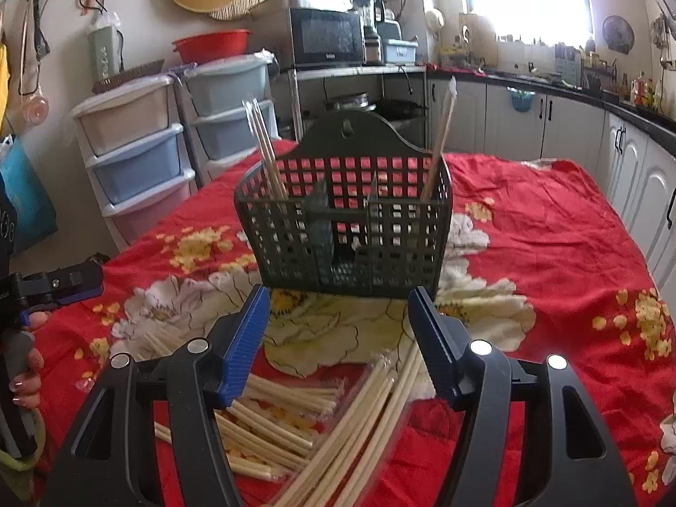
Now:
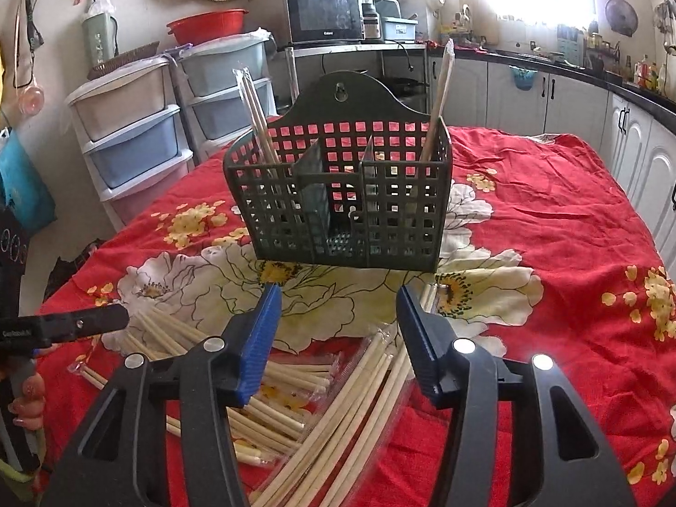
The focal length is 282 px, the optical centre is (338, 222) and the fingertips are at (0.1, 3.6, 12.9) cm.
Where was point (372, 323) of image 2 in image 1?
[375, 350]
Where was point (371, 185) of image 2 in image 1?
[376, 222]
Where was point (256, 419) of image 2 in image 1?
[265, 437]
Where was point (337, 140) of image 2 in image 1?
[343, 175]
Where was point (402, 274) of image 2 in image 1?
[402, 304]
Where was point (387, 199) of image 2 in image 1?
[390, 235]
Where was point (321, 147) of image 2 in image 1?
[327, 181]
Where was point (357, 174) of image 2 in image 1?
[363, 211]
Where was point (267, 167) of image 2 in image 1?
[276, 202]
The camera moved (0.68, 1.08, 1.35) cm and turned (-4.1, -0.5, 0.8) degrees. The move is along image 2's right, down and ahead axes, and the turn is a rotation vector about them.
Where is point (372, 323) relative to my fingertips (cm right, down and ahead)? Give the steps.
Same point in image 1: (375, 350)
Lens distortion: small
With the camera's turn undone = (375, 350) rotated by (4.1, 0.5, -0.8) degrees = (378, 326)
Disparity in x = 378 - 372 = 6 px, too small to triangulate
Depth by eye: about 19.7 cm
Right of the camera: about 2.5 cm
Down from the camera: about 7.5 cm
From the fingertips = (right, down, depth) - fingertips = (2.5, 7.5, 19.7) - (0.1, 3.6, 12.9) = (2.4, 3.9, 6.8) cm
Between the fingers? no
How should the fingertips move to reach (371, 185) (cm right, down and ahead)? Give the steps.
Same point in image 1: (376, 222)
Lens distortion: small
With the camera's turn undone = (376, 222) rotated by (4.1, 0.5, -0.8) degrees = (378, 201)
Disparity in y = 201 - 185 = 16 px
Pixels from centre = 201 - 222 = -21 px
Depth = (focal length * move down - pixels from centre * move ahead) / disparity = (282 * 1.08 - (-21) * 1.35) / 16 = (304.56 - (-28.35)) / 16 = 332.91 / 16 = 20.8 cm
Right of the camera = (x - centre x) * depth / focal length = (371 - 338) * 20.8 / 282 = 2.4 cm
Down from the camera = (y - centre y) * depth / focal length = (185 - 222) * 20.8 / 282 = -2.7 cm
From the fingertips = (right, down, depth) - fingertips = (2.4, -2.7, 20.8) - (0.1, 3.6, 12.9) = (2.3, -6.3, 7.9) cm
Between the fingers? no
